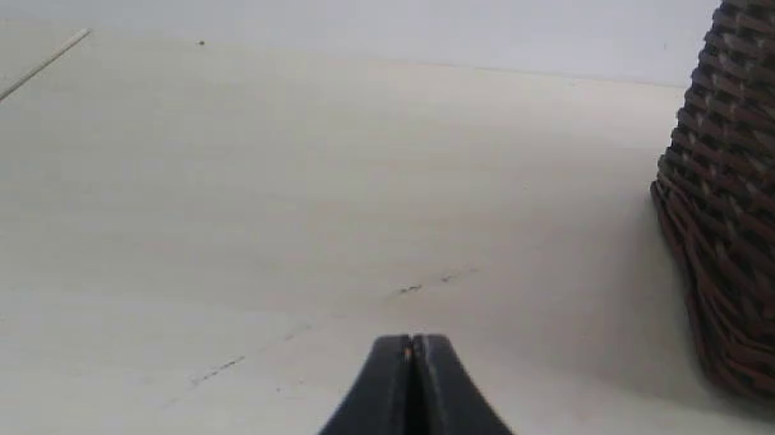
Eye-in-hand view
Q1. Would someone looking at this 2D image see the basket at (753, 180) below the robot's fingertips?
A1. No.

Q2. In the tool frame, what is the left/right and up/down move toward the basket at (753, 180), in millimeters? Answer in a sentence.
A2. To line the gripper up with the basket at (753, 180) in its own frame, it should move 184 millimetres right and 30 millimetres down.

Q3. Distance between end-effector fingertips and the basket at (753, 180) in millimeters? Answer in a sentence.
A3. The basket at (753, 180) lies roughly 291 millimetres from the fingertips.

